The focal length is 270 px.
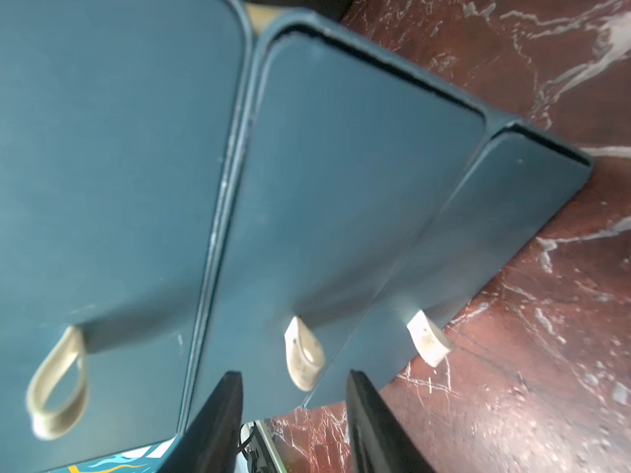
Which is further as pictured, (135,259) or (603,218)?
(603,218)

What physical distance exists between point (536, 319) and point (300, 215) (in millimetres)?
135

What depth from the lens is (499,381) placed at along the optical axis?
0.502ft

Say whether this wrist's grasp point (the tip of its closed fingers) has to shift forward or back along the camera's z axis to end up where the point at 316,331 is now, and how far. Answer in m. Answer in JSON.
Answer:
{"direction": "forward", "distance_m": 0.027}

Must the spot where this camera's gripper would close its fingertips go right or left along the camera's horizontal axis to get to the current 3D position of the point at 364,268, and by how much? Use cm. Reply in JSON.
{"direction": "right", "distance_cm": 2.7}

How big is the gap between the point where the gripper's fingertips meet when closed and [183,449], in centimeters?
4.2

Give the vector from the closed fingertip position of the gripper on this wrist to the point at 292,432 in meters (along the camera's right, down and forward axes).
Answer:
(-0.024, 0.190, 0.254)

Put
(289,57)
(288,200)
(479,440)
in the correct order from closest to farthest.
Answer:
(289,57) < (288,200) < (479,440)

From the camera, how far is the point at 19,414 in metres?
0.09

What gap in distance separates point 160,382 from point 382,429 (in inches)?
3.42

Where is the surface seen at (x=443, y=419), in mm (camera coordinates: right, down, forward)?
(80, 108, 178)

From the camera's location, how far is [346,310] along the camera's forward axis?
120 millimetres

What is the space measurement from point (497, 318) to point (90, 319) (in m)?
0.18

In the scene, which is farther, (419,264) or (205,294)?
(419,264)

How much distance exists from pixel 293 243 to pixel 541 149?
9.2 centimetres

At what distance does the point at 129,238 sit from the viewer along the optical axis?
2.47 inches

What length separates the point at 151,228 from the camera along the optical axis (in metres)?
0.06

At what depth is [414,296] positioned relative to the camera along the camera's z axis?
135 mm

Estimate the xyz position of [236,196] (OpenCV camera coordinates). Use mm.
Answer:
(-20, -10, 67)

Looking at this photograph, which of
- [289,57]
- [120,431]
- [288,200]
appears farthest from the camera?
[120,431]

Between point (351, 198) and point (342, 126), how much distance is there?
2.2 centimetres

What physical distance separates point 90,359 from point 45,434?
0.02 meters

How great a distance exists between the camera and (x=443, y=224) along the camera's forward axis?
0.11 metres

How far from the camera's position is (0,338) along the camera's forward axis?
0.07 metres

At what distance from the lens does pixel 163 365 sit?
0.10 metres

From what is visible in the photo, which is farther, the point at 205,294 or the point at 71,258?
the point at 205,294

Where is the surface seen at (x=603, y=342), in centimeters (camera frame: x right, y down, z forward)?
(11.8, 4.1, 12.2)
